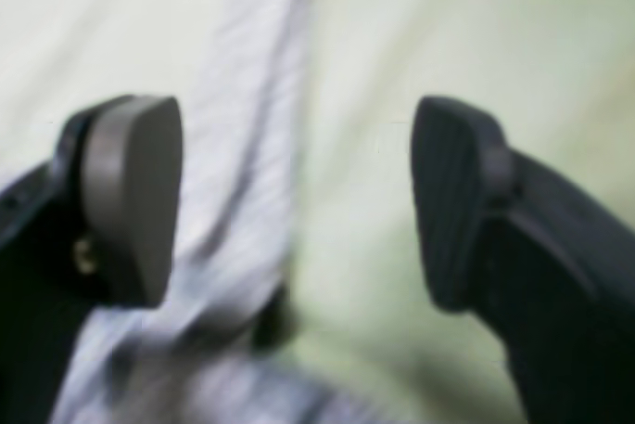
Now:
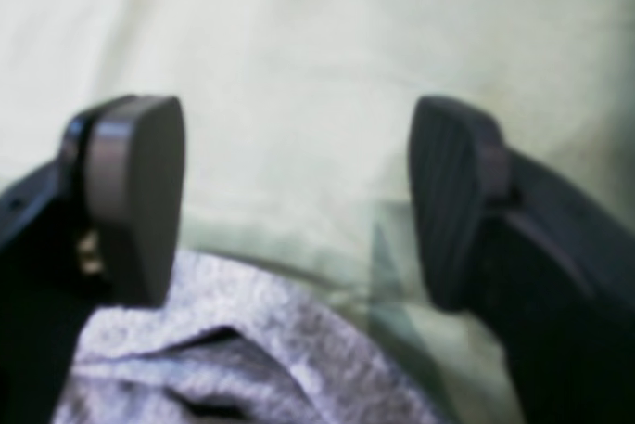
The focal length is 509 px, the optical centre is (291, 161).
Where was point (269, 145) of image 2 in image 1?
hidden
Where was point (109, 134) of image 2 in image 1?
on the gripper
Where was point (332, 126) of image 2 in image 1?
hidden
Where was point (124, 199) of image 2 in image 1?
on the gripper
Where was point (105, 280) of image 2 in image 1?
on the gripper
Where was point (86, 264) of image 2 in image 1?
on the gripper
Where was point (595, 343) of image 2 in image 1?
on the gripper
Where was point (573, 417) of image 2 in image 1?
on the gripper
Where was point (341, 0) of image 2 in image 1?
out of view
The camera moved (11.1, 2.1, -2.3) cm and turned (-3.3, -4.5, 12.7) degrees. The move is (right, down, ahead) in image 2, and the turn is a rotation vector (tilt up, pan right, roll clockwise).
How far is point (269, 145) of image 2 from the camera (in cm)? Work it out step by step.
Same point in image 1: hidden, so can't triangulate
Depth ≈ 18.3 cm
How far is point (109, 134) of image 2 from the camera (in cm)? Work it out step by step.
Same point in image 1: it moves with the camera, so can't triangulate
Depth ≈ 8.1 cm
